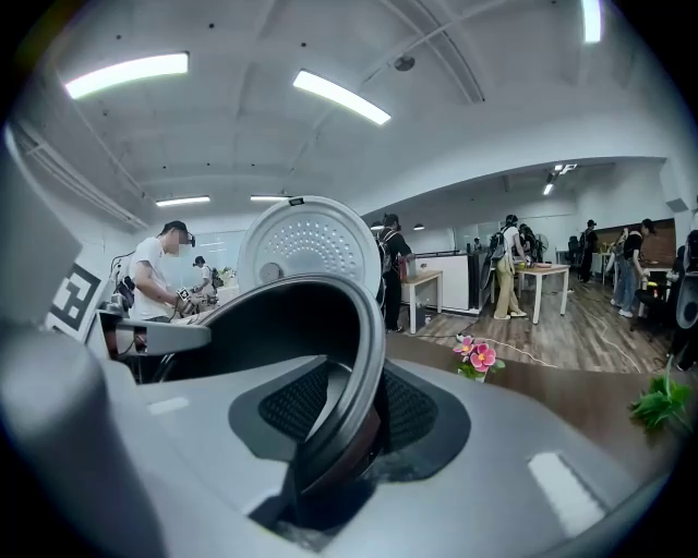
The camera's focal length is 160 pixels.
how far between pixel (x=286, y=148) and pixel (x=447, y=328)
[feet] Reply in plain English. -> Pixel (x=447, y=328) lies at a distance from pixel (x=286, y=148) of about 14.9 feet.
Can you tell how far pixel (x=447, y=328) is from the camera? [feet] Reply in plain English. -> The camera sees pixel (x=447, y=328) at a depth of 6.6 feet.
What's the depth to pixel (x=502, y=266)? [feet] Reply in plain English. -> The range from the camera to pixel (x=502, y=266) is 5.9 feet.
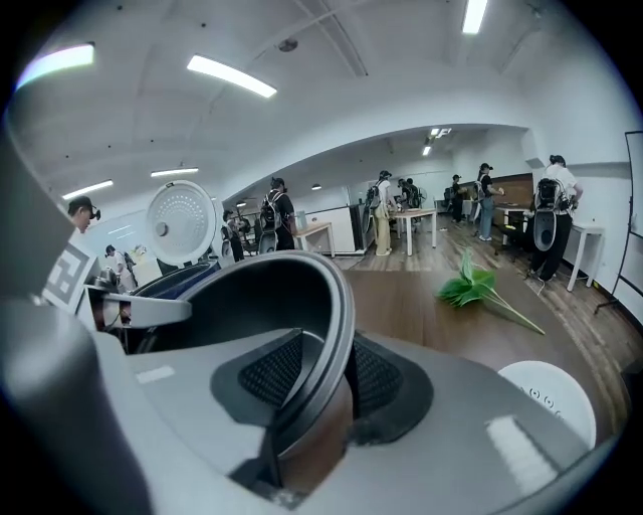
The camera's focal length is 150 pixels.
how far between pixel (x=455, y=303) and pixel (x=459, y=225)
[feet] Reply in plain English. -> Pixel (x=459, y=225) lies at a distance from pixel (x=455, y=303) of about 17.0 feet.
Can you tell how far pixel (x=385, y=185) is from the camera? [feet] Reply in plain English. -> The camera sees pixel (x=385, y=185) at a depth of 7.6 feet.
What's the depth to pixel (x=459, y=225)? [feet] Reply in plain English. -> The range from the camera to pixel (x=459, y=225) is 12.1 feet.
